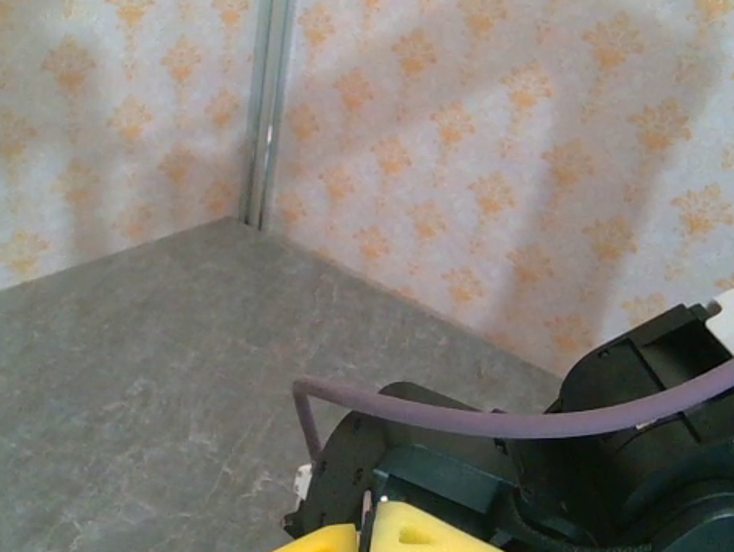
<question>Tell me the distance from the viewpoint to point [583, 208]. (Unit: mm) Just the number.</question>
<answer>678</answer>
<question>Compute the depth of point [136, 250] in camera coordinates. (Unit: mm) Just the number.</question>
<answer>764</answer>
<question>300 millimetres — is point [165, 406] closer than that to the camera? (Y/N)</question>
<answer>N</answer>
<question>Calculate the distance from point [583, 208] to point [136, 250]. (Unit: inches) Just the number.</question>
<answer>21.0</answer>
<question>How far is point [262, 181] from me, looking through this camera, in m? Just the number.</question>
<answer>0.891</answer>
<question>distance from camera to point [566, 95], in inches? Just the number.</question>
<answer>25.8</answer>
